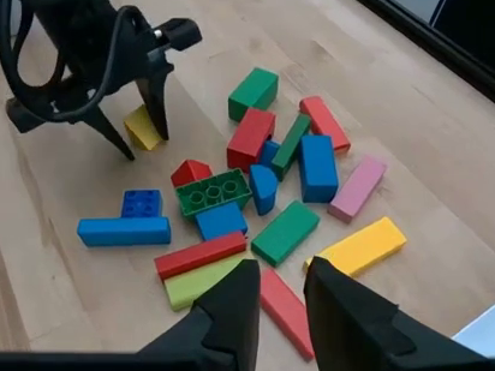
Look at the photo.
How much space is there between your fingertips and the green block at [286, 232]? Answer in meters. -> 0.234 meters
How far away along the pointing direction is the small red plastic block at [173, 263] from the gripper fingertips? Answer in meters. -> 0.179 meters
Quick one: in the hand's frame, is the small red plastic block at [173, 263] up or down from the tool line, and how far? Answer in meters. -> down by 0.099 meters
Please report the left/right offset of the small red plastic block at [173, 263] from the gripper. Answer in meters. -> left by 0.072 meters
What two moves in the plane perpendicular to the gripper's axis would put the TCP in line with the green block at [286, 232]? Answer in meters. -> right by 0.021 meters, down by 0.088 meters
